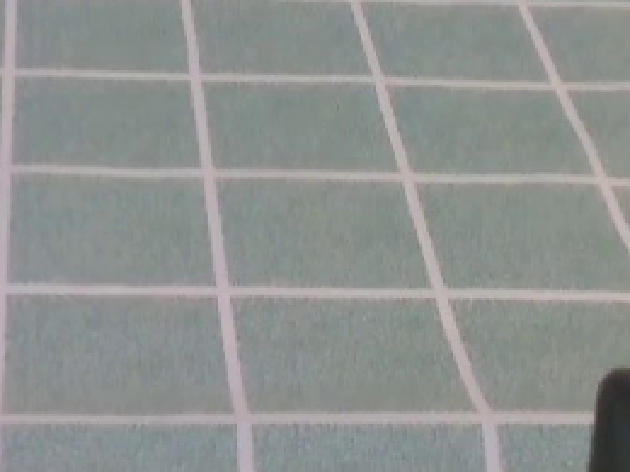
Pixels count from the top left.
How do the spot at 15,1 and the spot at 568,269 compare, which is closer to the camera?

spot at 568,269

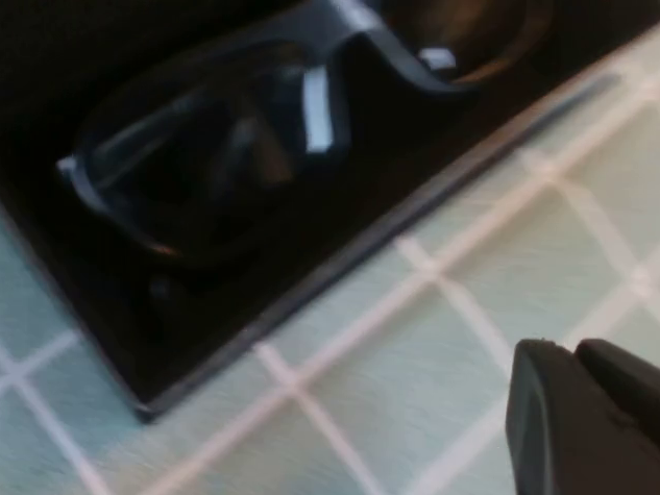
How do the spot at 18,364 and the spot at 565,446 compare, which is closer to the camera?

spot at 565,446

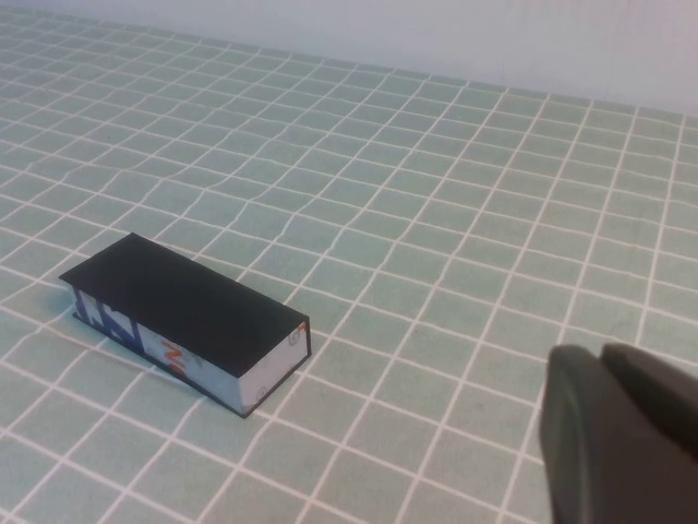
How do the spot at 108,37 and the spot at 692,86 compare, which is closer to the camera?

spot at 692,86

